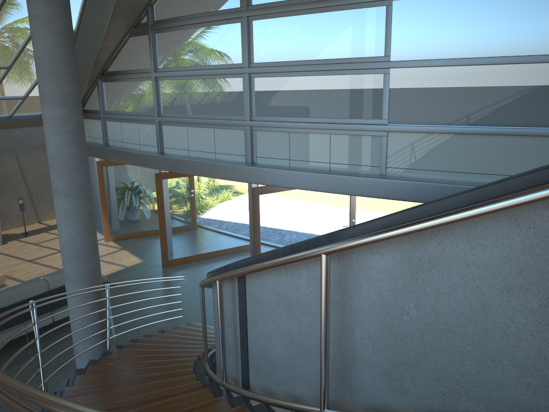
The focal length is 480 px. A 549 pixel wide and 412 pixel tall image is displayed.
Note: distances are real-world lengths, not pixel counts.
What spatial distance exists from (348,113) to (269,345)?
17.1ft

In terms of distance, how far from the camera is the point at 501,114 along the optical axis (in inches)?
242

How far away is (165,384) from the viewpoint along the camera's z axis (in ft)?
11.3

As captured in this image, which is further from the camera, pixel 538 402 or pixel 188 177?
pixel 188 177

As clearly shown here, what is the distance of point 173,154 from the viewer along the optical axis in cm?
971

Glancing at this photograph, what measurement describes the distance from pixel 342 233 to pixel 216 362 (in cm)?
254

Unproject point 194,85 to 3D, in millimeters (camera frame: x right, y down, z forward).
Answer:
(-1504, -2259, 8924)

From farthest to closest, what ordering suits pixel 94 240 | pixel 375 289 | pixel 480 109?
1. pixel 480 109
2. pixel 94 240
3. pixel 375 289

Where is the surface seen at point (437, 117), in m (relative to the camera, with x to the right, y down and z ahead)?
(2.25, -1.21, 6.54)

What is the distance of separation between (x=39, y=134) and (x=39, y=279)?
7389 millimetres

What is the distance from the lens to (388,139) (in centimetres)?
694

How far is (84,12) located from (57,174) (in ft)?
16.4

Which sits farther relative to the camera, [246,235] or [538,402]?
[246,235]

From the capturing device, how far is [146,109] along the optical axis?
33.1 feet

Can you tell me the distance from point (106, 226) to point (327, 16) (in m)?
7.33

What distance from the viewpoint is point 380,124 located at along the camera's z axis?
6927mm

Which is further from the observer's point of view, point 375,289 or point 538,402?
point 375,289

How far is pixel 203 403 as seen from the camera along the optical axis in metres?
2.66

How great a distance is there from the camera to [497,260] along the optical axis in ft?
4.84

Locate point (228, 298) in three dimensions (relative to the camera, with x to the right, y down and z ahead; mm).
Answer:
(-300, 602, 3114)

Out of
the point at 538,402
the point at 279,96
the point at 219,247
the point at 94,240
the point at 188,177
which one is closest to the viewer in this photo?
the point at 538,402

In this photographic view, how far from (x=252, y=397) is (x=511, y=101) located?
207 inches

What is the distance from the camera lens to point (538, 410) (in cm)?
148
